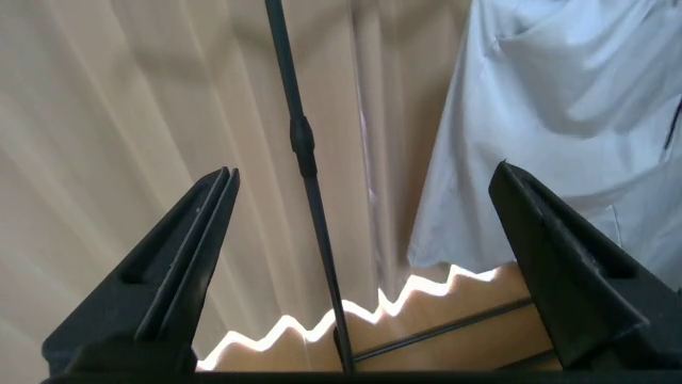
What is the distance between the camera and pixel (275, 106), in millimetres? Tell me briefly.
From the lens, pixel (275, 106) is about 717 millimetres away.
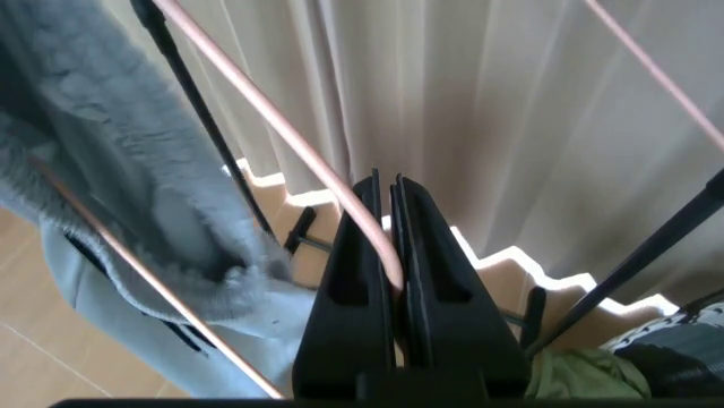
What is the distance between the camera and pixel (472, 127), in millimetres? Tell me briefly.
From the lens, pixel (472, 127) is about 756 millimetres away.
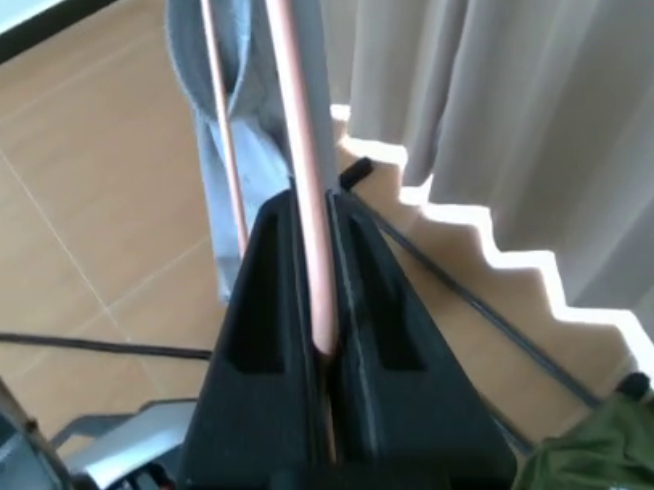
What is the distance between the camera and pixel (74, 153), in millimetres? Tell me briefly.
From the lens, pixel (74, 153) is about 1417 millimetres away.
